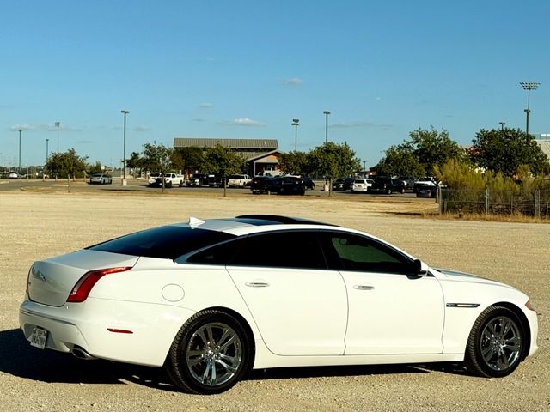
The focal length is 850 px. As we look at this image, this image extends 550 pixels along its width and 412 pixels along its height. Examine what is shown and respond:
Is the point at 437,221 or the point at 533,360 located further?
the point at 437,221

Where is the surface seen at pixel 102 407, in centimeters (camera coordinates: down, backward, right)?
(157, -663, -134)

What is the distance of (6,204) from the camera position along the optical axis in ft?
142

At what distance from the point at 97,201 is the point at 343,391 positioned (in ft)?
149

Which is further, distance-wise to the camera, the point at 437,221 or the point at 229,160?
the point at 229,160

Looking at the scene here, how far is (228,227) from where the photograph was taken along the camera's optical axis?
25.4 feet

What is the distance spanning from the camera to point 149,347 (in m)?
6.78

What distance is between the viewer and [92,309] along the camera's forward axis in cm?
673

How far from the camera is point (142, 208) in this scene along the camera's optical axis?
43.4m

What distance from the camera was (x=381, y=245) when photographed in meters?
8.03

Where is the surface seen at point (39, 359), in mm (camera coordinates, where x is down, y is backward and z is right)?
(1508, -8383, -2319)

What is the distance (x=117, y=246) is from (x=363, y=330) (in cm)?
233

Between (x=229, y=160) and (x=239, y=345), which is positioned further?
(x=229, y=160)

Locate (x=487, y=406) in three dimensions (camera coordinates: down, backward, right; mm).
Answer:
(1670, -7094, 1770)

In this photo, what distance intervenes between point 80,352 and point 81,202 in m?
42.4

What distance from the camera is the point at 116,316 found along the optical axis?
673 centimetres

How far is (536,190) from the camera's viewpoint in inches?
1559

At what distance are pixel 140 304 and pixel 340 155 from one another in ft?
230

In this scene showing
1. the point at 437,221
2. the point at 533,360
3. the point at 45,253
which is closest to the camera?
the point at 533,360

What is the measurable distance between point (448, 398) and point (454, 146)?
65087 millimetres

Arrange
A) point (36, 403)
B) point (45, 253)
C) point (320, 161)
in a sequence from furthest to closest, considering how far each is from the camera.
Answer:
point (320, 161), point (45, 253), point (36, 403)

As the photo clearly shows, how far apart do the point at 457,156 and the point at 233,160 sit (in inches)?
800

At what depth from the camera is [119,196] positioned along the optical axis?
195ft
